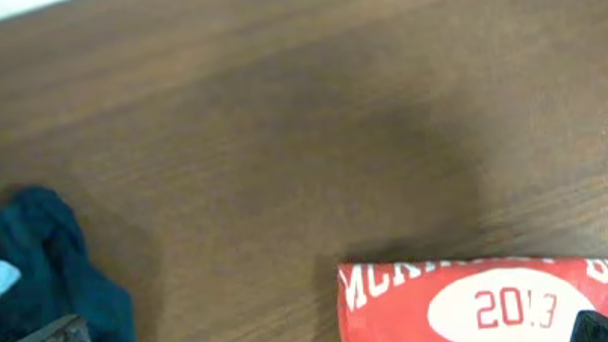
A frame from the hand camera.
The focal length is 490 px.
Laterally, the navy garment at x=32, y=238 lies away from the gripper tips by 10in left.
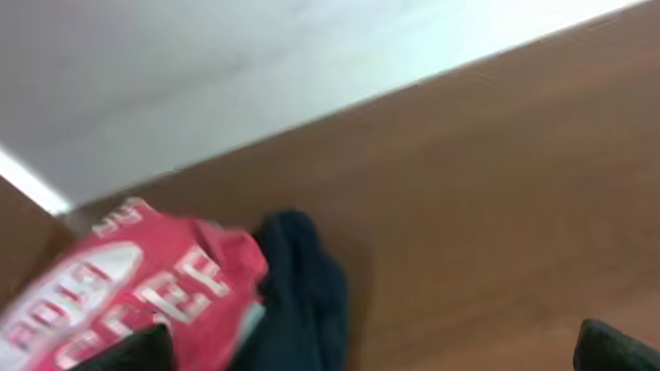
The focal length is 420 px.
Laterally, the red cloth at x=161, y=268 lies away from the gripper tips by 7in left.
